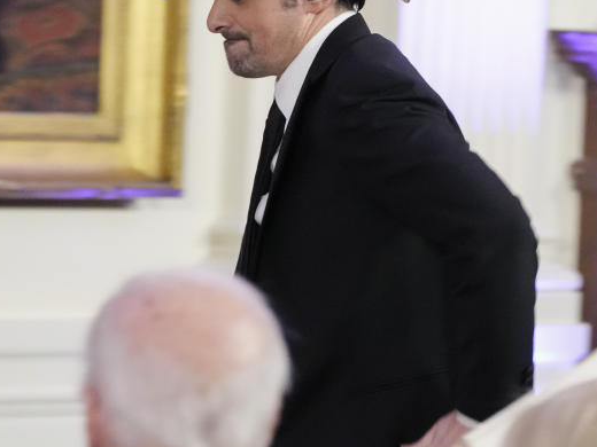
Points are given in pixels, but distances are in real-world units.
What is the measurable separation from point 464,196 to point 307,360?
20.5 inches

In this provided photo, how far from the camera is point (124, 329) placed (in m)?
3.92

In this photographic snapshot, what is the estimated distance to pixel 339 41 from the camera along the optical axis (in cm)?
687

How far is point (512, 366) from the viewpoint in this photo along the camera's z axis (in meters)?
6.51

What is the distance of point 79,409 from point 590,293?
1.75 metres

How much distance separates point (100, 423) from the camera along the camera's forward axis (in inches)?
155

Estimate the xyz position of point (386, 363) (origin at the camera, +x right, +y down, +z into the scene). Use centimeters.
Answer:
(15, 24, 678)

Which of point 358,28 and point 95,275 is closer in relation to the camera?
point 358,28

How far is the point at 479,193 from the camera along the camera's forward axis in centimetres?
639

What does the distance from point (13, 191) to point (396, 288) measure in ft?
12.2

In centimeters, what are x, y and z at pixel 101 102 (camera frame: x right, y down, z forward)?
(-52, -32, 1056)

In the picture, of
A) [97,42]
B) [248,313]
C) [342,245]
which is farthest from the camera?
[97,42]

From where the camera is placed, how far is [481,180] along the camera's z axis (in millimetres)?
6414

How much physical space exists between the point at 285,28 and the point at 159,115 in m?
3.64

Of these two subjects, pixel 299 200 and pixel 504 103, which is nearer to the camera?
pixel 299 200

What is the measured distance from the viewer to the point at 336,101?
22.0 ft

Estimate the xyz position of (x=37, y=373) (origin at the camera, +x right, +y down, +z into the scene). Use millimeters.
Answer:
(-692, 397, 10679)

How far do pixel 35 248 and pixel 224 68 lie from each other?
0.77 meters

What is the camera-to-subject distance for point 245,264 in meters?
6.99

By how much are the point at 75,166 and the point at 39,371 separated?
22.4 inches

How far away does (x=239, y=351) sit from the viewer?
13.0 ft

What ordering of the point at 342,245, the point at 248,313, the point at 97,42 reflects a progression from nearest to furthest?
the point at 248,313 < the point at 342,245 < the point at 97,42
